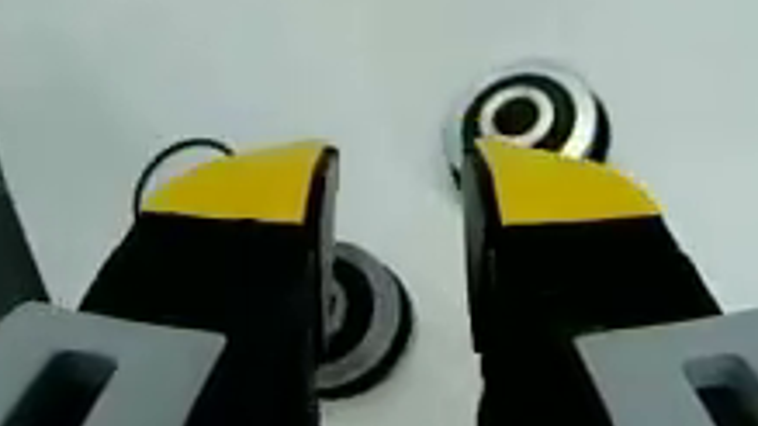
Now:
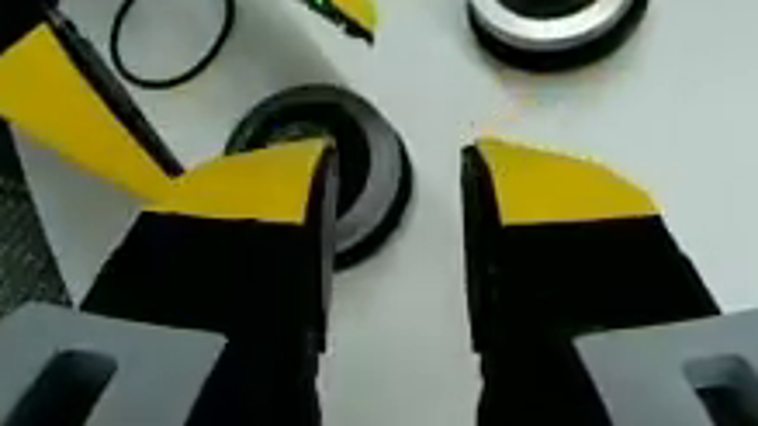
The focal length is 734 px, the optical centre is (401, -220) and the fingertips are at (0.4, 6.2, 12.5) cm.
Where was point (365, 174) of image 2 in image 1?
[369, 315]
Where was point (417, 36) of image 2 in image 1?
[406, 192]
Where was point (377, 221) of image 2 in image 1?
[381, 353]
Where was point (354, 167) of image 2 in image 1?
[360, 308]
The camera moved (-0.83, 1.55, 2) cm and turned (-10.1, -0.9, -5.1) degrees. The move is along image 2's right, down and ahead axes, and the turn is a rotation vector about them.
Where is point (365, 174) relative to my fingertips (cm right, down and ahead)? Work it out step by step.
Same point in image 1: (369, 315)
Lens distortion: too large to triangulate
Depth by eye ≈ 13.6 cm
Right of the camera ≈ -0.8 cm
Down from the camera ≈ 8.1 cm
Offset = (right, down, depth) − fingertips = (-0.8, 8.1, 13.6) − (0.4, 6.2, 12.5) = (-1.2, 1.9, 1.1) cm
Between the fingers? no
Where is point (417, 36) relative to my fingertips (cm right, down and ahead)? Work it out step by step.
Same point in image 1: (406, 192)
Lens distortion: too large to triangulate
Depth by eye ≈ 18.0 cm
Right of the camera ≈ 0.4 cm
Down from the camera ≈ 6.6 cm
Offset = (right, down, depth) − fingertips = (0.4, 6.6, 18.0) − (0.4, 6.2, 12.5) = (0.0, 0.4, 5.5) cm
Between the fingers? no
